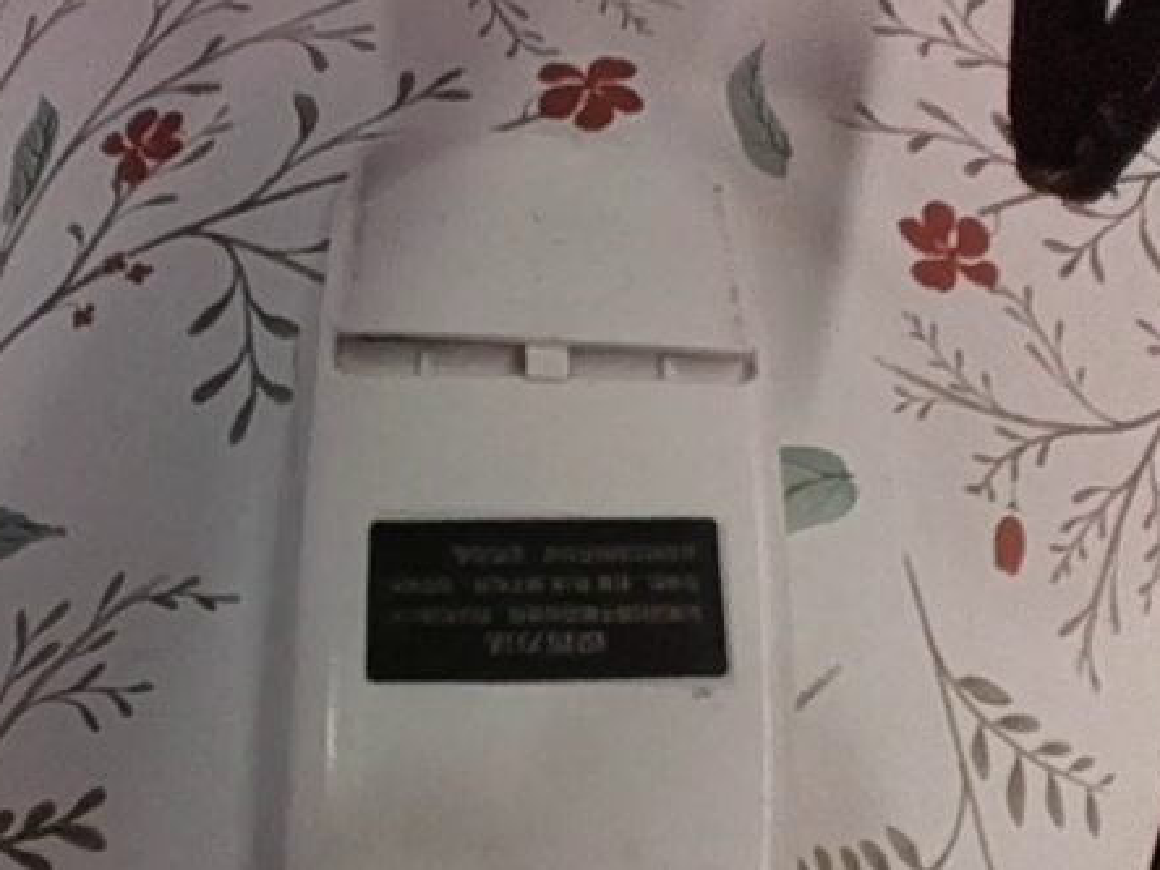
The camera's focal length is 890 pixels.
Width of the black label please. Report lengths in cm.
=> Roughly 1.6 centimeters
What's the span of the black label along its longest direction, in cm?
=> Roughly 3.7 centimeters
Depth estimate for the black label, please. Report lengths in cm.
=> Roughly 9.0 centimeters
